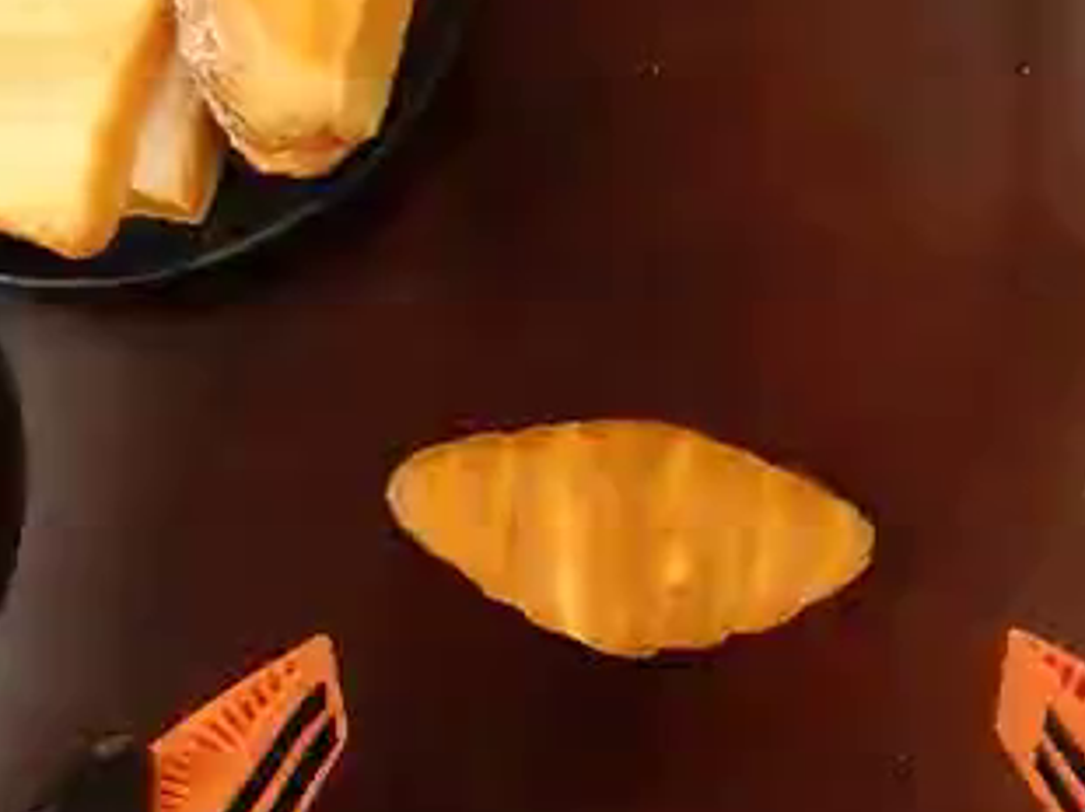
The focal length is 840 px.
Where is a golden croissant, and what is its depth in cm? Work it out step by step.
Pixel: (631, 537)
Endpoints: (425, 452), (806, 604)
Size in the image = √((806 − 425)² + (604 − 452)²) = 410 px
Actual size ≈ 11.9 cm
Distance = focal length × actual size ÷ size in the image = 840 × 11.9 ÷ 410 = 24.4 cm
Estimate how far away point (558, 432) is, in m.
0.242
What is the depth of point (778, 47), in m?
0.295
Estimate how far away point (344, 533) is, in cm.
27.1
